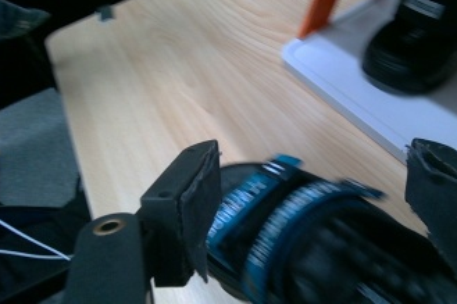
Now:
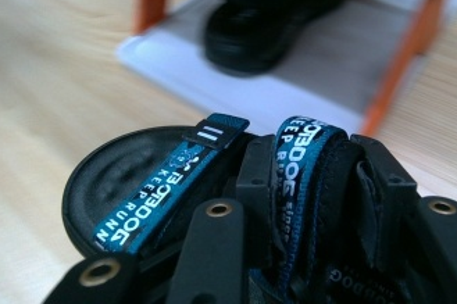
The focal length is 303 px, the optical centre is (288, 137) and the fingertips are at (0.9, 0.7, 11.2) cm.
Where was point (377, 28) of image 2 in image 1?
out of view
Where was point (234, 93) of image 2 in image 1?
[388, 110]
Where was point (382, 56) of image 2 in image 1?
out of view
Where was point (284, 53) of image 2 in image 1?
[446, 78]
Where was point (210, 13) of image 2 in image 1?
[377, 28]
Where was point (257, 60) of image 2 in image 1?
[418, 82]
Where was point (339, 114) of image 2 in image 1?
out of view
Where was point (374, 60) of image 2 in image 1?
out of view
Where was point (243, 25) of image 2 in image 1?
[408, 45]
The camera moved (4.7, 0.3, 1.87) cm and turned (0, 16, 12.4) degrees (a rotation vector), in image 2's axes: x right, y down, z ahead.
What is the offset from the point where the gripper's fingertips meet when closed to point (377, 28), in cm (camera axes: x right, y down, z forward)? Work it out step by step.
Match in image 1: out of view, so can't triangulate
Depth ≈ 27.3 cm
Right of the camera = (x - centre x) × depth / focal length = (377 - 288) × 27.3 / 303 = 8.0 cm
Down from the camera = (y - centre y) × depth / focal length = (28 - 137) × 27.3 / 303 = -9.8 cm
From the fingertips = (right, down, depth) - fingertips = (8.0, -9.8, 27.3) - (0.9, 0.7, 11.2) = (7.1, -10.5, 16.1) cm
Between the fingers? no
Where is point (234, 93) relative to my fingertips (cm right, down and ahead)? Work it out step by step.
Match in image 1: (388, 110)
Lens distortion: small
Corrected for the turn = (388, 110) rotated by (0, -16, -12.4) degrees = (293, 100)
Parallax in x = 293 - 234 = 59 px
Pixels from centre = 293 - 288 = 5 px
Depth = (focal length × move right - pixels from centre × move ahead) / parallax = (303 × 4.7 - 5 × 1.87) / 59 = (1424.1 - 9.35) / 59 = 1414.75 / 59 = 24.0 cm
Right of the camera = (x - centre x) × depth / focal length = (234 - 288) × 24.0 / 303 = -4.3 cm
Down from the camera = (y - centre y) × depth / focal length = (93 - 137) × 24.0 / 303 = -3.5 cm
From the fingertips = (right, down, depth) - fingertips = (-4.3, -3.5, 24.0) - (0.9, 0.7, 11.2) = (-5.2, -4.2, 12.8) cm
Between the fingers? no
